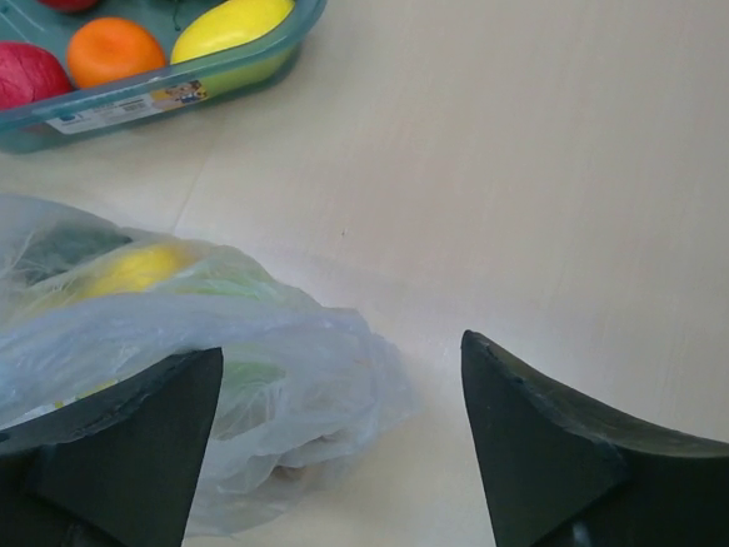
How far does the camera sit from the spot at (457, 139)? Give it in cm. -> 42.5 centimetres
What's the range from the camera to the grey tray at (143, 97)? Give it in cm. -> 38.1 centimetres
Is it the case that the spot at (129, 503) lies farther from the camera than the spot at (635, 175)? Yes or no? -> No
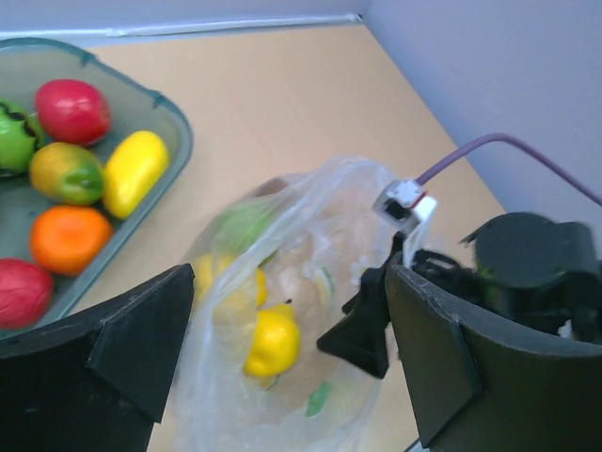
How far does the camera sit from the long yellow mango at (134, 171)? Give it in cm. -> 43.0 centimetres
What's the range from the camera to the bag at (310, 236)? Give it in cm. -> 53.9 centimetres
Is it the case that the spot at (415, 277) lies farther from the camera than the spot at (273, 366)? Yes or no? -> No
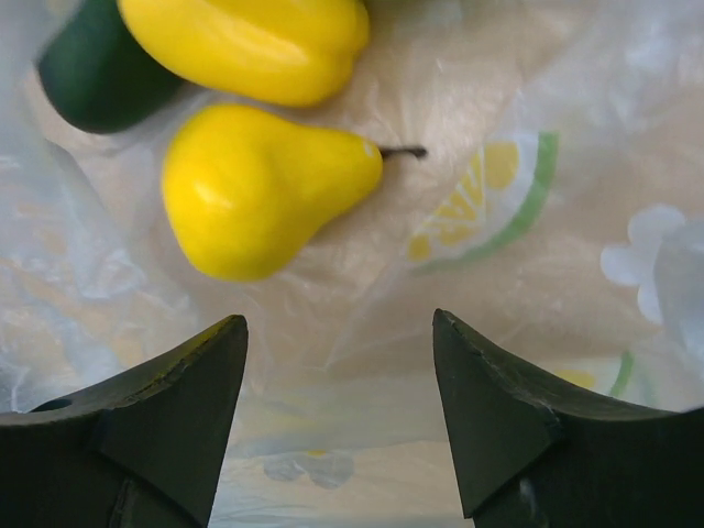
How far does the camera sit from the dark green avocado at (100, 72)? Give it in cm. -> 19.5 centimetres
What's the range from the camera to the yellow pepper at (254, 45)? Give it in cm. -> 16.4 centimetres
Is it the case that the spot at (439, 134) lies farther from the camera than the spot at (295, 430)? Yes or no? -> No
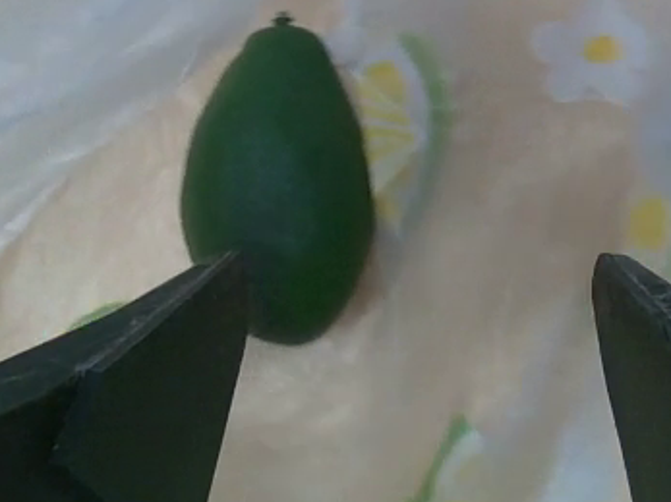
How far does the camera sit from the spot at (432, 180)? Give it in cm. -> 25.2 centimetres
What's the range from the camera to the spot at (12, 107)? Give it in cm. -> 27.5 centimetres
